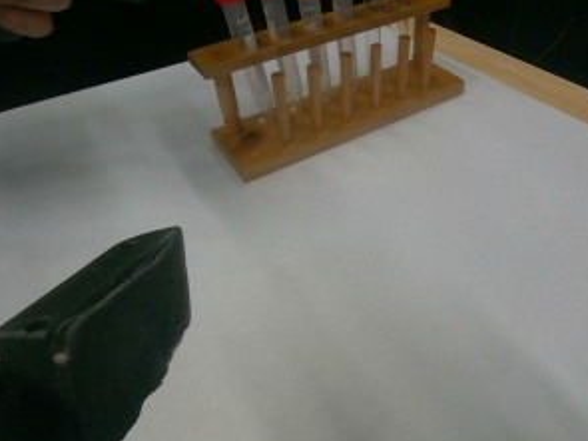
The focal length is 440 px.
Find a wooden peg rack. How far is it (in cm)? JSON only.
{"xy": [266, 142], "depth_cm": 36.0}
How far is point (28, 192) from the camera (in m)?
0.343
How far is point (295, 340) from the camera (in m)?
0.246
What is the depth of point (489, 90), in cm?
44.2
